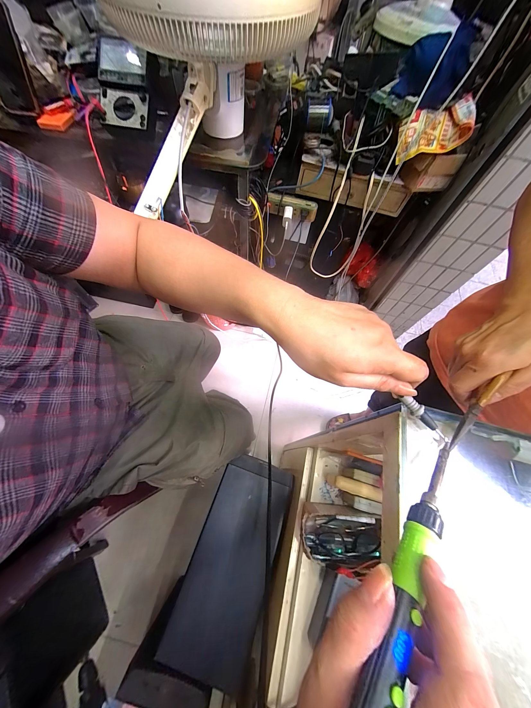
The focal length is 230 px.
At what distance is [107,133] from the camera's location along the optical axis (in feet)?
1.83

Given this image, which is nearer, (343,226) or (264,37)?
(264,37)

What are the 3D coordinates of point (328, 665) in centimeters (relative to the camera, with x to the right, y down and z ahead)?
(3.5, 17.4, 12.9)

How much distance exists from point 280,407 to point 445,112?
109.8 centimetres

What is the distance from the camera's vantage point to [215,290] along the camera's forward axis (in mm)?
240

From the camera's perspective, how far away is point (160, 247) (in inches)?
10.54

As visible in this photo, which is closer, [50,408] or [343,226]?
[50,408]

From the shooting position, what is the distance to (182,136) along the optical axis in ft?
1.68

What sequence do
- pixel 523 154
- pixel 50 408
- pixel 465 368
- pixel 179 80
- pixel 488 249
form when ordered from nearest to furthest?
pixel 465 368, pixel 50 408, pixel 523 154, pixel 179 80, pixel 488 249

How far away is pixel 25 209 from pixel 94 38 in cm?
88.8

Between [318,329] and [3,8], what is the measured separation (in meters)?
0.97

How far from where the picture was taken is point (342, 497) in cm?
51.5

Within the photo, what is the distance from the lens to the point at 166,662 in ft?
1.52

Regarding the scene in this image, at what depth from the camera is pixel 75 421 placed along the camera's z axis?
0.32 m

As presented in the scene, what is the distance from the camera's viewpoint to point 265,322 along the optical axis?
0.710ft

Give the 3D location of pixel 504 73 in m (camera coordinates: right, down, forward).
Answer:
(0.543, -0.635, 0.524)

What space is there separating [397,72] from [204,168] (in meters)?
0.63

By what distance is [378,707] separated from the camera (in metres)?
0.11

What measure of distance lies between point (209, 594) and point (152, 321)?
2.228 ft

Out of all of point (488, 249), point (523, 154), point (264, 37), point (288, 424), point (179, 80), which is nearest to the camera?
point (264, 37)

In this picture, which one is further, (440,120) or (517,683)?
(440,120)

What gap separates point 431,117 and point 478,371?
0.73m

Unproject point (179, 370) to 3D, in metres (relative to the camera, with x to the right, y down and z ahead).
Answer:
(-0.224, 0.044, 0.601)
